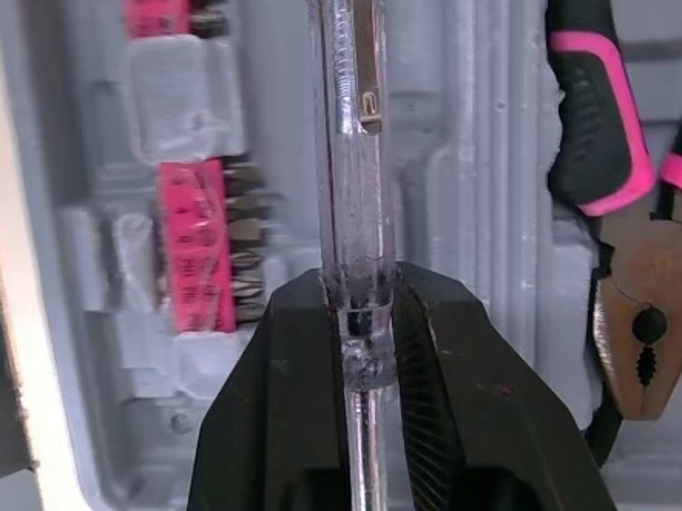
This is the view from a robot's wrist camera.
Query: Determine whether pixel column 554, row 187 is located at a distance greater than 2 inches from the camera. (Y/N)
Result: Y
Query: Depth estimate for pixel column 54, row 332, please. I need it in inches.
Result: about 6.8 inches
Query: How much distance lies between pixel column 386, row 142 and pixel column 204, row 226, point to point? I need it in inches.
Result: about 3.1 inches
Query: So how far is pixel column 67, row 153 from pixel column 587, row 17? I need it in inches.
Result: about 5.4 inches
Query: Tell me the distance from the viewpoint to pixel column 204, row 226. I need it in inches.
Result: about 6.3 inches
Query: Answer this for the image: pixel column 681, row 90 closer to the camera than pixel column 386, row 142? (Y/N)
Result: N
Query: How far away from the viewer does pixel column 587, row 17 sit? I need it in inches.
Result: about 5.5 inches
